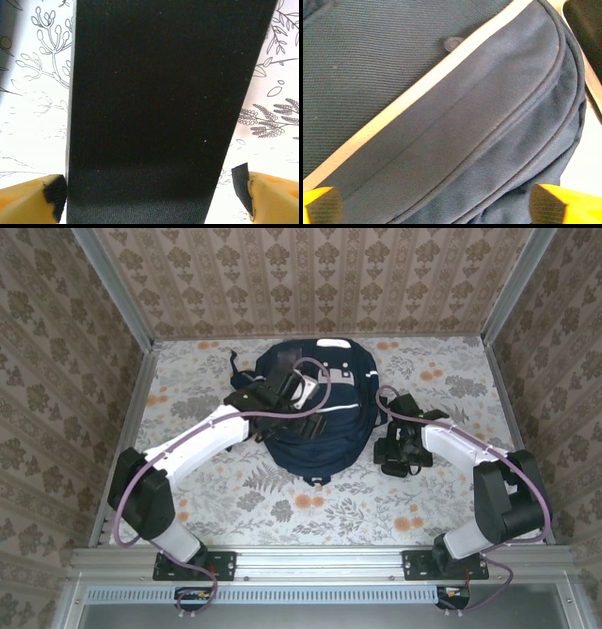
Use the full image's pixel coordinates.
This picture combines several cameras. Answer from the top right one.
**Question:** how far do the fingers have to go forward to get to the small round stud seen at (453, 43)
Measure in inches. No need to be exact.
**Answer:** 4 inches

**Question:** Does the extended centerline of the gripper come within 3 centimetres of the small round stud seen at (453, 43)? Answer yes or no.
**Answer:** No

